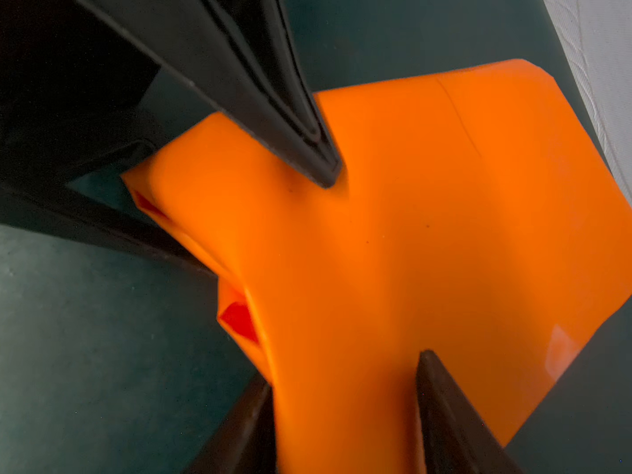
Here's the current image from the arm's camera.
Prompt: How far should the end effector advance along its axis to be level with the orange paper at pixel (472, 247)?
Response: 4.6 cm

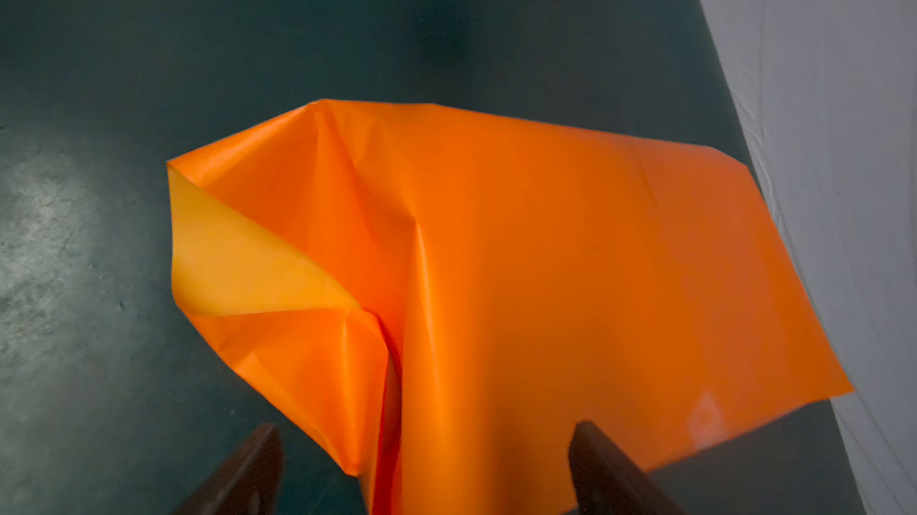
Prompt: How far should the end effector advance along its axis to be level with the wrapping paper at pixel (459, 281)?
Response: 4.3 cm

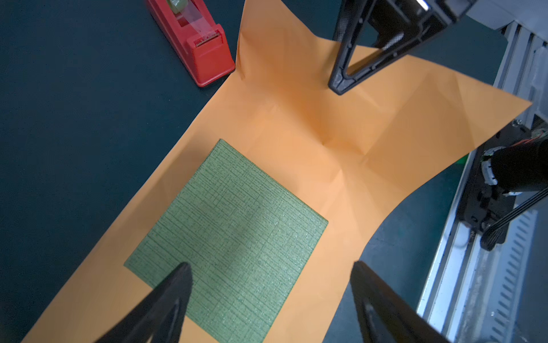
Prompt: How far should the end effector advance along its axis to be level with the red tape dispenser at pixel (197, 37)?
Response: 19.8 cm

